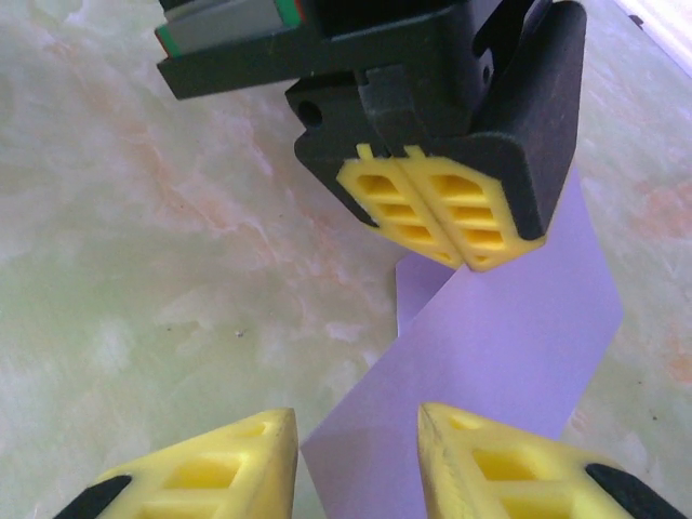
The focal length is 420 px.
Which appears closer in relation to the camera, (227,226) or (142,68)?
(227,226)

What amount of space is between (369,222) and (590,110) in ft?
0.98

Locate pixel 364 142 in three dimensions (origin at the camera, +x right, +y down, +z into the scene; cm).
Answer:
(0.3, -2.4, 8.6)

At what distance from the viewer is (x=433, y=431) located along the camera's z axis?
78mm

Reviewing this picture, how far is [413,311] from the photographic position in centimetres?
17.8

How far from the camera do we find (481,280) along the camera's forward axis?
13.1 cm

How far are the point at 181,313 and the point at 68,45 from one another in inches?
5.18

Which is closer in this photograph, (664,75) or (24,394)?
(24,394)

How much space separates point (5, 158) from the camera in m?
0.15

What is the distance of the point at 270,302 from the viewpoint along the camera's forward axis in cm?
15.8

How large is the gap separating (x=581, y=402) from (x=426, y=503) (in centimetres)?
13.6

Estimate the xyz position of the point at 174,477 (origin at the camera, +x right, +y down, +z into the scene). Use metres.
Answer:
(-0.028, 0.035, 0.066)

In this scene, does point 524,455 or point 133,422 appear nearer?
point 524,455

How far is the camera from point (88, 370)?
0.13 m

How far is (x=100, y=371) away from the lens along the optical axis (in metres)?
0.13

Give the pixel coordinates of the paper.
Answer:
(508, 336)

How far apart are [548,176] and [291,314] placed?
103mm

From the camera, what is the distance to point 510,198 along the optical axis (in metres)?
0.08
